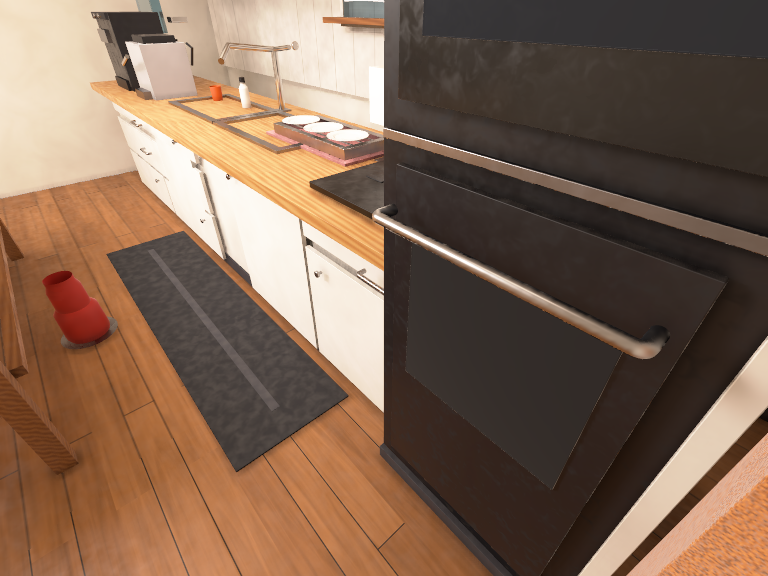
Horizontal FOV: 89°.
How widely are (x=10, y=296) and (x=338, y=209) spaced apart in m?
1.45

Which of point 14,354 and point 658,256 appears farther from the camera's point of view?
point 14,354

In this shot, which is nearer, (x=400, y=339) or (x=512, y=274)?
(x=512, y=274)

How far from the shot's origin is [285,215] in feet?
5.17

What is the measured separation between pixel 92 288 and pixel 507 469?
8.556 ft

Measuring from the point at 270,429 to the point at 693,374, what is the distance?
57.43 inches

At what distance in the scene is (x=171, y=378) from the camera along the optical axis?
1825mm

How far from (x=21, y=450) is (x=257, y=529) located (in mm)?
1044

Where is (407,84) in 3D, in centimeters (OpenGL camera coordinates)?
(4.2, 36.0, -68.6)

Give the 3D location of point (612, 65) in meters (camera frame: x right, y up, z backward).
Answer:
(0.265, 0.258, -0.449)

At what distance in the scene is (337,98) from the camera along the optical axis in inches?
120.14

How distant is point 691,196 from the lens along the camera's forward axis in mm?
465

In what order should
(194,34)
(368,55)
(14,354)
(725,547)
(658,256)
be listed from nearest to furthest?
(725,547)
(658,256)
(14,354)
(368,55)
(194,34)

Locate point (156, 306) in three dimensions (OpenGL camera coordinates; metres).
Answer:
(-1.316, -0.107, -2.245)

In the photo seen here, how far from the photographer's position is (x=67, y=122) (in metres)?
3.59

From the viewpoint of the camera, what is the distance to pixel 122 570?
1.21 meters

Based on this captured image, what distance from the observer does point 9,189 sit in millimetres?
3530

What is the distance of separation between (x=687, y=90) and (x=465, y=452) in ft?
2.93

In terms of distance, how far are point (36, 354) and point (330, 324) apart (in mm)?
1552

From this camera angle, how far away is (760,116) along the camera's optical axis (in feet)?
1.23

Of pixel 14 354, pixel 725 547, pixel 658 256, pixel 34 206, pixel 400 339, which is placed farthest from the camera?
pixel 34 206

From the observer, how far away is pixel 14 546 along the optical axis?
125.8 centimetres

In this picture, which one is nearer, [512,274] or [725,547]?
[725,547]
